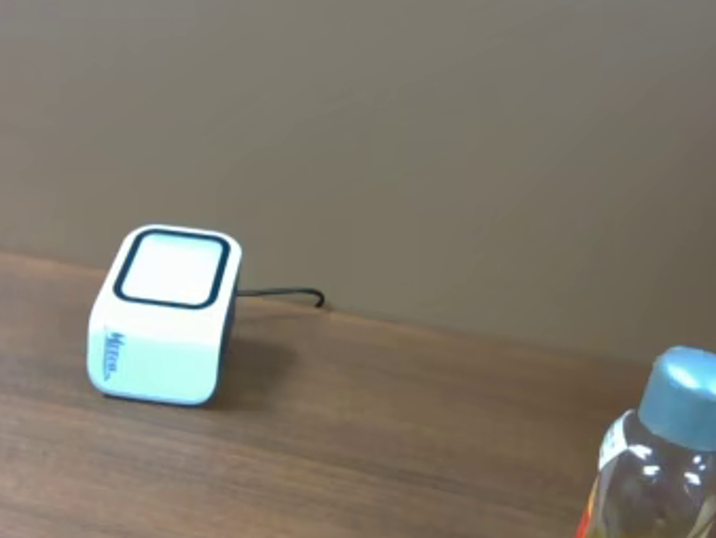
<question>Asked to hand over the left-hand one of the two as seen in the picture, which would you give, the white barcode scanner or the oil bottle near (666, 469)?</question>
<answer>the white barcode scanner</answer>
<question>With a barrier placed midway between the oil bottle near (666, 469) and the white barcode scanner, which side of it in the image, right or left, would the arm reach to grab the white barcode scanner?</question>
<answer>left</answer>
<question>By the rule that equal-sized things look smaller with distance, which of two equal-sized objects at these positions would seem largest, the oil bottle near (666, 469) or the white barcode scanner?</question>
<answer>the oil bottle</answer>
